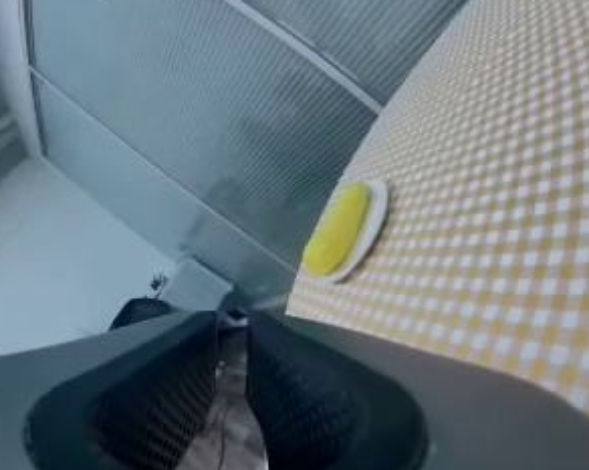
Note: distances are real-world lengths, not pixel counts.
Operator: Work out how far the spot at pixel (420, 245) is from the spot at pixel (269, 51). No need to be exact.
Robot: about 3 feet
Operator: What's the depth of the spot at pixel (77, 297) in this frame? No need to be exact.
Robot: about 7 feet
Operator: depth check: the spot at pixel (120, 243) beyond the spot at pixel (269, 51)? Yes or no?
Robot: yes
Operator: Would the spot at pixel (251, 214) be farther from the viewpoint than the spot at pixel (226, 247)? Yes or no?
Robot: no
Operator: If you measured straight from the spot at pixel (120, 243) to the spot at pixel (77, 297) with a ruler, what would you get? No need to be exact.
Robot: about 2 feet
